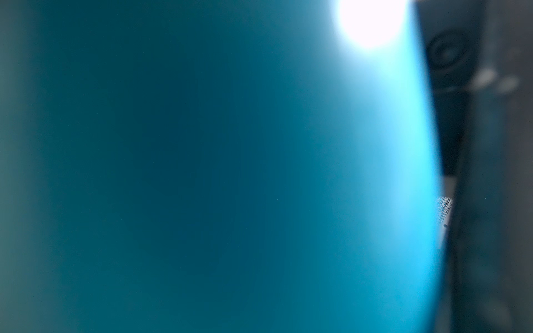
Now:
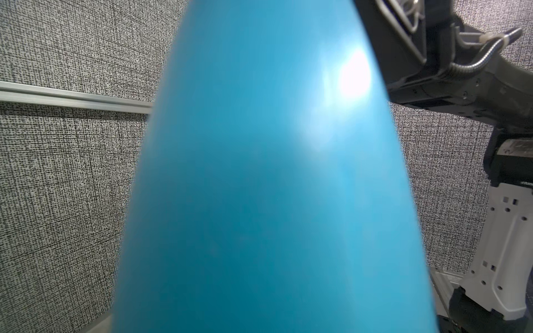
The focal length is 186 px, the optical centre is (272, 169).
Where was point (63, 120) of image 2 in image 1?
out of view
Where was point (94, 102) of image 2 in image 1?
out of view
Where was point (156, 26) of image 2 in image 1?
out of view
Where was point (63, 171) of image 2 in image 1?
out of view
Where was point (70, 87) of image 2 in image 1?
out of view
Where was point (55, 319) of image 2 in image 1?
out of view
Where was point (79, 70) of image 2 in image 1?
out of view
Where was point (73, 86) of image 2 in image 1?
out of view
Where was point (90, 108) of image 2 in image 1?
out of view
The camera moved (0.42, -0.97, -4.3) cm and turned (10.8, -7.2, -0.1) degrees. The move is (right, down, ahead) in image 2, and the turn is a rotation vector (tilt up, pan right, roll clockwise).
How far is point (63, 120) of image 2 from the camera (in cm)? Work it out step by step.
Same point in image 1: out of view, so can't triangulate
Estimated depth ≈ 37.6 cm
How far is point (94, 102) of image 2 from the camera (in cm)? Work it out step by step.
Same point in image 1: out of view, so can't triangulate
Estimated depth ≈ 40.2 cm
